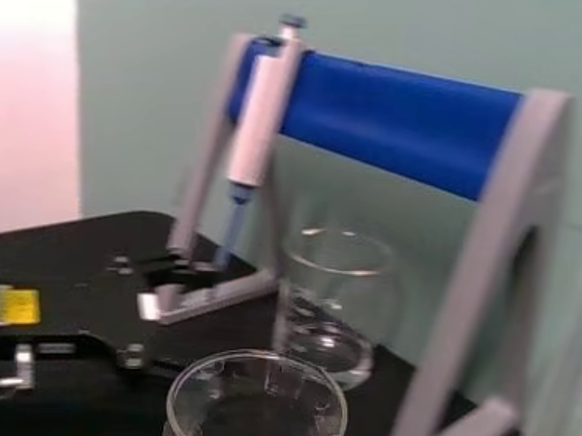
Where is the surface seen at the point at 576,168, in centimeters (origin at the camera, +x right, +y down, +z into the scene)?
(19.6, -3.3, 44.8)

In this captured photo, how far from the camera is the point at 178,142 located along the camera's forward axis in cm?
81.6

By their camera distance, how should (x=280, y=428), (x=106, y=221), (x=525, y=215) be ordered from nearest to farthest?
1. (x=280, y=428)
2. (x=525, y=215)
3. (x=106, y=221)

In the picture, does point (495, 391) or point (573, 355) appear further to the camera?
point (495, 391)

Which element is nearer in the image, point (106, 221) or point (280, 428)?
point (280, 428)

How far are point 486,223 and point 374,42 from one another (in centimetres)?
24.3

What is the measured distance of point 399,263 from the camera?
1.905ft

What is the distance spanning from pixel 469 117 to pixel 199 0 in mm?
441

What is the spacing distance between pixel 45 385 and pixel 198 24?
460 millimetres

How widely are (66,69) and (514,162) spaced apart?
32.12 inches

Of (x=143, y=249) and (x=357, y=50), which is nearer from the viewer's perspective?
(x=357, y=50)

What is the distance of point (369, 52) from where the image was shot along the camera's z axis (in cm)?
56.1

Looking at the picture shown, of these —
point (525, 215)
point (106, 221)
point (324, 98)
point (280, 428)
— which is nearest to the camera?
point (280, 428)

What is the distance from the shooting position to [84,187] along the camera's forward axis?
1.060 m

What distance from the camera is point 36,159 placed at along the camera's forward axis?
39.45 inches

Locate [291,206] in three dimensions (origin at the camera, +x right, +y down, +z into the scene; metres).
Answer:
(0.000, -0.012, 0.676)

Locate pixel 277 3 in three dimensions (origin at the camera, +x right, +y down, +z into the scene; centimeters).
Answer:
(-1.5, -21.7, 63.4)

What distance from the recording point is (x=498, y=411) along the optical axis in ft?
1.621

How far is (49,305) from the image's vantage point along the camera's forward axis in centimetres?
33.8

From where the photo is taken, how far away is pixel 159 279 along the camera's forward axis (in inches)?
15.59

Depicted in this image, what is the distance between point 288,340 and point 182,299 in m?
0.141

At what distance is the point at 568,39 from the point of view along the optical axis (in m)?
0.438

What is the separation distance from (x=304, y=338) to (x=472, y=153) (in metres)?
0.206
